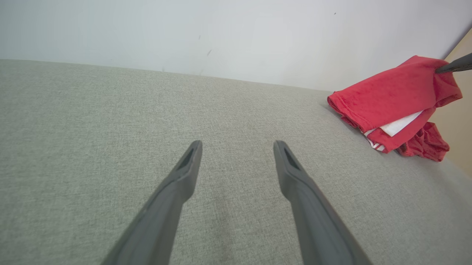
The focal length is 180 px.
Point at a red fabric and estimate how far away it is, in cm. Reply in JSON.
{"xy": [407, 90], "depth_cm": 31.4}
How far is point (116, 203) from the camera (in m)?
0.130
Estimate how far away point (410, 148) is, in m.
0.313
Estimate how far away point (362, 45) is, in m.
0.686
